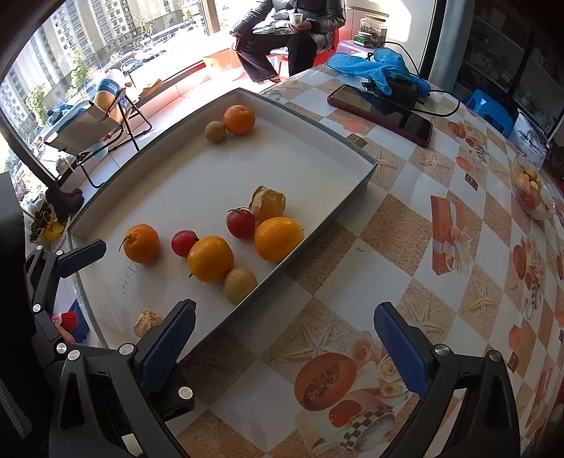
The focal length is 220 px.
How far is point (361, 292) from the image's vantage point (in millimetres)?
165

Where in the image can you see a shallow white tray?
(353, 183)

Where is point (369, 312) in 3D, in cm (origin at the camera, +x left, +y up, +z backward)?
(-6.8, -5.7, -15.8)

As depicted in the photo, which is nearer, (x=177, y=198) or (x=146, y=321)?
(x=146, y=321)

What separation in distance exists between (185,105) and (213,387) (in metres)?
1.703

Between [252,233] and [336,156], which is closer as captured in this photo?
[252,233]

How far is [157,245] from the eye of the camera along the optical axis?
0.170m

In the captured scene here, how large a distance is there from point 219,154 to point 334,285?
0.184 metres

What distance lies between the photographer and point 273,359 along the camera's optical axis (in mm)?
148

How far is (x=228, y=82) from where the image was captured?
1.326 metres

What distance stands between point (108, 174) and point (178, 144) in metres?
1.324

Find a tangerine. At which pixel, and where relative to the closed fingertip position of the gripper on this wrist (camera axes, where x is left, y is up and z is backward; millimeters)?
[141,243], offset (121, 34, -25)

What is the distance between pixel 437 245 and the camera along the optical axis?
0.576ft

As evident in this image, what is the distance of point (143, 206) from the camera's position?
200mm

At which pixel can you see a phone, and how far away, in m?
(381, 115), 0.249 m

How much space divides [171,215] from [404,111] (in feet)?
1.151

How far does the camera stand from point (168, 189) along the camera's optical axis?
0.207 m

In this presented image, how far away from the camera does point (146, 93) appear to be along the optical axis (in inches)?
42.44

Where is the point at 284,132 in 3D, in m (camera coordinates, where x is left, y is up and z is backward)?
(-0.001, 0.128, -0.235)

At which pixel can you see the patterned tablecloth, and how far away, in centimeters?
(405, 247), 17.8 centimeters

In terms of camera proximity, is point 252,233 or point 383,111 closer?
point 252,233
